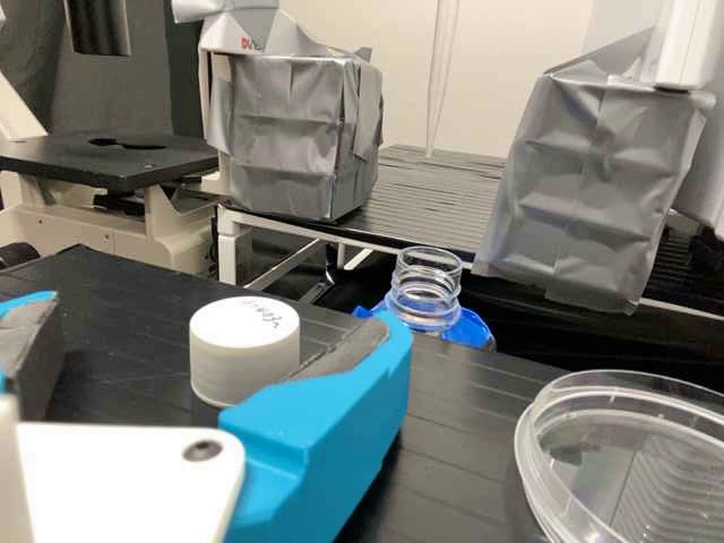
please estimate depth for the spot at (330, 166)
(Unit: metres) 0.349 metres
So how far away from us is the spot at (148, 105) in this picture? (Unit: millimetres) 923 millimetres
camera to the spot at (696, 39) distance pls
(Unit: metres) 0.234 metres
